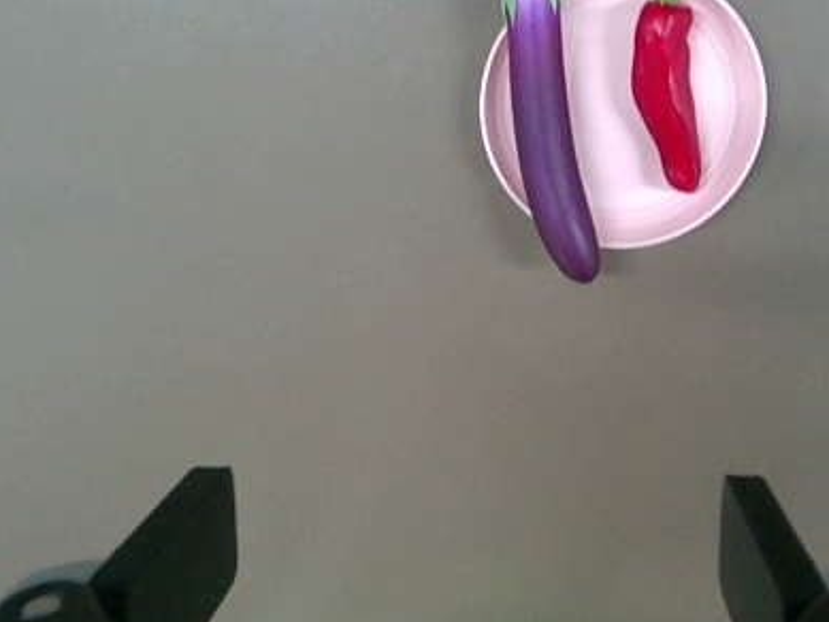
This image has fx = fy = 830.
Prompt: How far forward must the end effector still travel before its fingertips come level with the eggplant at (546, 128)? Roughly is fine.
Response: approx. 38 centimeters

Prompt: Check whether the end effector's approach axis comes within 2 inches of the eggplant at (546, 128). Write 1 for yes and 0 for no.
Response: 0

